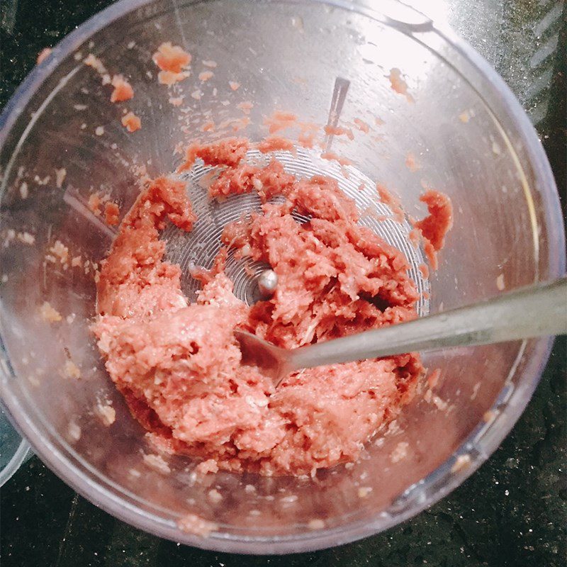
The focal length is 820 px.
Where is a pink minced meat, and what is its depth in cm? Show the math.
Position in the image: (300, 312)
Edges: (98, 293), (422, 366)
Apparent span = √((422 − 98)² + (366 − 293)²) = 332 px
Physical span ≈ 11.0 cm
Distance from the camera = focal length × physical span / apparent span = 820 × 11.0 / 332 = 27.2 cm
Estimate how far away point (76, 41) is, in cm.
23.7
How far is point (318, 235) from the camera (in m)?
0.285
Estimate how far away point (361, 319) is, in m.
0.282
